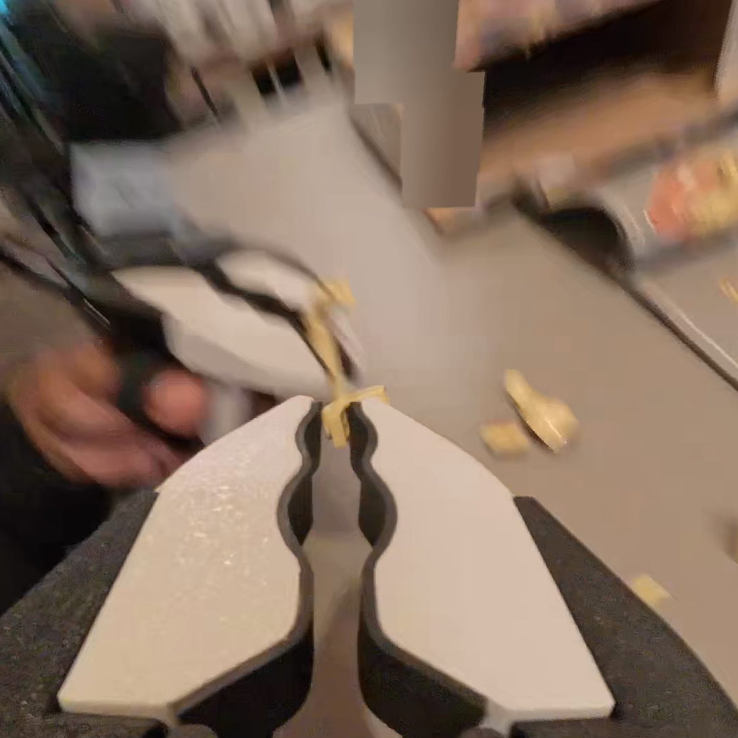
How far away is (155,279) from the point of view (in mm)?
214

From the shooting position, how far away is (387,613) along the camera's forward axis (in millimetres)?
71

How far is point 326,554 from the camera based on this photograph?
0.24 metres

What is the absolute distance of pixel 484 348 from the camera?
325 mm

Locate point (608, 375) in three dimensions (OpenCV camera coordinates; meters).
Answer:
(0.117, 0.006, 0.284)

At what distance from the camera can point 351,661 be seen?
203mm

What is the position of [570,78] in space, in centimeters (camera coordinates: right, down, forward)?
(18.6, -26.3, 57.8)

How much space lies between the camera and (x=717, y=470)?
0.752 ft

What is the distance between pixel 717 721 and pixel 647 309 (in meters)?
0.28

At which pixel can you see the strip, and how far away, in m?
[323,336], 0.181 m

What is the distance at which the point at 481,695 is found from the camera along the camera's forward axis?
0.200ft

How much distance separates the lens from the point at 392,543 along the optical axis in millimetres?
83

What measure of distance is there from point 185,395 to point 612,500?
0.17 metres
